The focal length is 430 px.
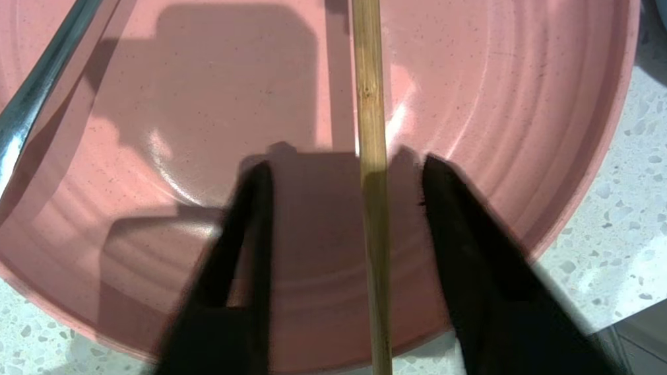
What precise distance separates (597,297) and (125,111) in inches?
7.24

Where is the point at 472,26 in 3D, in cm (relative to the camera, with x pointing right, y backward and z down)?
(4.5, -14.2, -5.2)

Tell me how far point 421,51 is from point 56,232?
5.16 inches

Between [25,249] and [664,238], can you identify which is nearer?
[25,249]

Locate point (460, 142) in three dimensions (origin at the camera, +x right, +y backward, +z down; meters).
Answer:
(0.042, -0.144, -0.015)

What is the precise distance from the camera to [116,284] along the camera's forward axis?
0.132 m

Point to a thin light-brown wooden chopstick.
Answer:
(372, 170)

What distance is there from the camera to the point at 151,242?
139mm

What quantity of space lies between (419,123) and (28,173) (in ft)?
0.419

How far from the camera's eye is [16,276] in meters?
0.115

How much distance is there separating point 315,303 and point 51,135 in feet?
0.339

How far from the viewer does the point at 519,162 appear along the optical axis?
0.137 meters

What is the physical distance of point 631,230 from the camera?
0.165 meters

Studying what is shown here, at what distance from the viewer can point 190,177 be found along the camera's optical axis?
14.3 cm

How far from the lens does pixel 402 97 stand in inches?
5.67

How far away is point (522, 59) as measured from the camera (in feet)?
0.452
